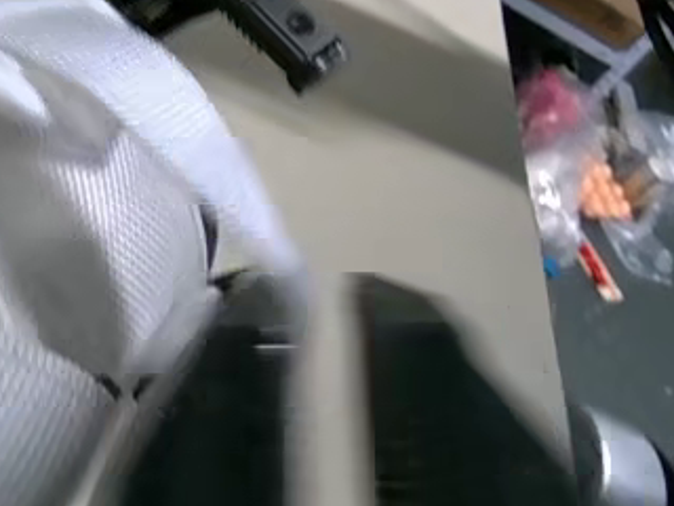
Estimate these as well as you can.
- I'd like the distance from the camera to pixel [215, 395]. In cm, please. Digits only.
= 7.6
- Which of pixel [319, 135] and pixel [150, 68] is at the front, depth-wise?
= pixel [150, 68]
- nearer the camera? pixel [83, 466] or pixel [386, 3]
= pixel [83, 466]
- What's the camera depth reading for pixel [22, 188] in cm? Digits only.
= 8.3
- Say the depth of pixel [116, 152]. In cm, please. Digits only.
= 9.0
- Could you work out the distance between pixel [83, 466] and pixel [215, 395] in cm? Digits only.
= 1.5
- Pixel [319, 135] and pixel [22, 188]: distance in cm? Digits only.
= 17.9
